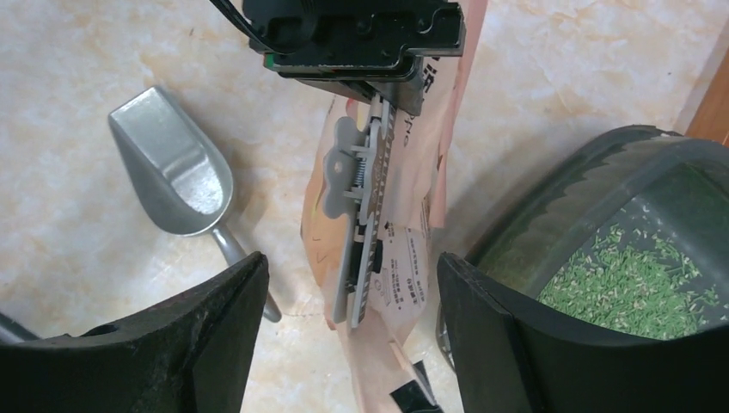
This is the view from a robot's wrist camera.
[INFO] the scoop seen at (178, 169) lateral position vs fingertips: Left 17.0 cm.
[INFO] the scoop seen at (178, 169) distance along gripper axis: 17.1 cm.
